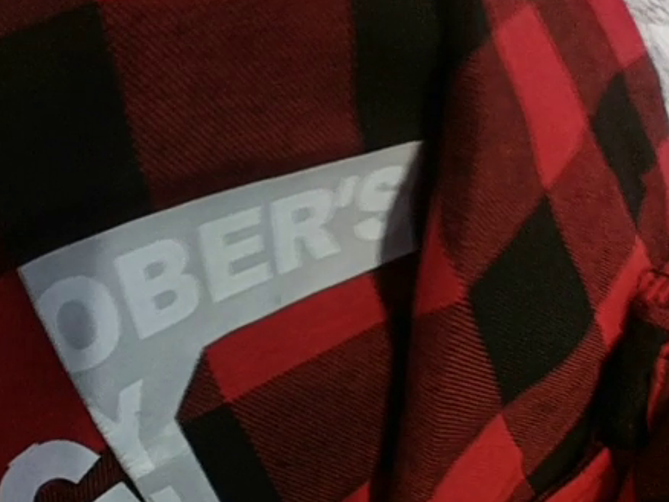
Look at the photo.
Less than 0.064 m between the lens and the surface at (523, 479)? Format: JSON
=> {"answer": false}
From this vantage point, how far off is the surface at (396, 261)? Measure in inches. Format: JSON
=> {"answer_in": 4.3}
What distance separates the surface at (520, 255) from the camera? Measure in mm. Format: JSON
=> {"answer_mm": 108}
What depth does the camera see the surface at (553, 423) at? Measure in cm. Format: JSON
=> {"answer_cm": 12.9}
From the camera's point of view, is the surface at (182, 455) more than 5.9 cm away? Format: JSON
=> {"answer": true}
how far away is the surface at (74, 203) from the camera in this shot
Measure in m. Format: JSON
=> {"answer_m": 0.073}
